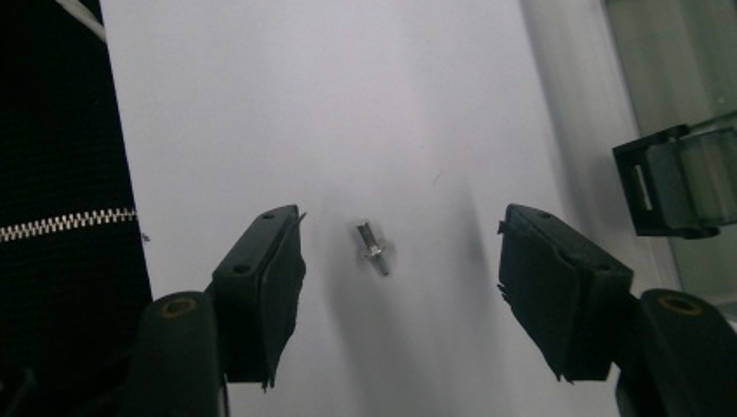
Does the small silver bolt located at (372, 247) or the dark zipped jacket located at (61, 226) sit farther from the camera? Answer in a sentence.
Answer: In this photo, of the small silver bolt located at (372, 247) and the dark zipped jacket located at (61, 226), the more distant one is the dark zipped jacket.
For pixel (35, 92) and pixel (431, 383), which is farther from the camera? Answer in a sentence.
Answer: Comparing pixel (431, 383) and pixel (35, 92), the more distant object is pixel (35, 92).
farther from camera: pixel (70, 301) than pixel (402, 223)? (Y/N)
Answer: Y.
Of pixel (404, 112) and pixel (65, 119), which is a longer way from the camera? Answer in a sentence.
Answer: Of the pair pixel (404, 112) and pixel (65, 119), the one farther out is pixel (65, 119).
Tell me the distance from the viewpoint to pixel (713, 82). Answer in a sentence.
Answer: Pixel (713, 82) lies at roughly 11.2cm from the camera.
